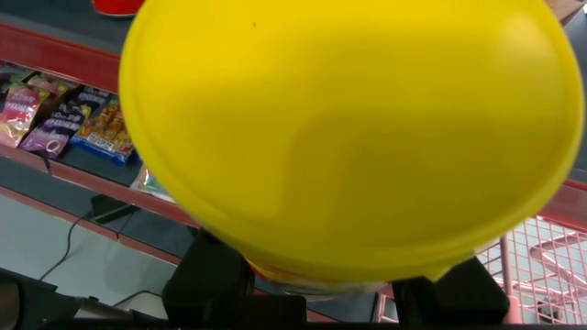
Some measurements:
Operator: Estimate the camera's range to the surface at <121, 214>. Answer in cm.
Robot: Close to 105.8 centimeters.
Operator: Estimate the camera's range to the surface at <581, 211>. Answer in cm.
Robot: Close to 22.7 centimeters.
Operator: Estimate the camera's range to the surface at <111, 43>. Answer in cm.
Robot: Close to 29.3 centimeters.
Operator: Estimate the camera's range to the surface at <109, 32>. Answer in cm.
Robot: Close to 30.3 centimeters.
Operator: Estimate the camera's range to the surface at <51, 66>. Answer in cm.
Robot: Close to 31.5 centimeters.
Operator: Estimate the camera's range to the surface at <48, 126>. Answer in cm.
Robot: Close to 74.6 centimeters.
